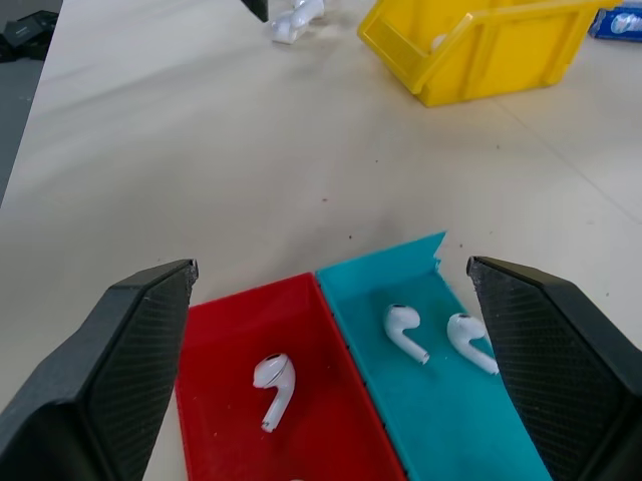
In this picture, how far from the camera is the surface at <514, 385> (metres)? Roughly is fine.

0.08 metres.

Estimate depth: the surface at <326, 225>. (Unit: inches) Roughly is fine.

10 inches.

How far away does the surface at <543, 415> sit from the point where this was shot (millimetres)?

72 millimetres.

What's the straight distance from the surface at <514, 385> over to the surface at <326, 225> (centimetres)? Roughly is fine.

19 centimetres.

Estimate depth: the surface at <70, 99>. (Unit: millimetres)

368 millimetres.

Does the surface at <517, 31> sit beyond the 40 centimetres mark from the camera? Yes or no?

No.

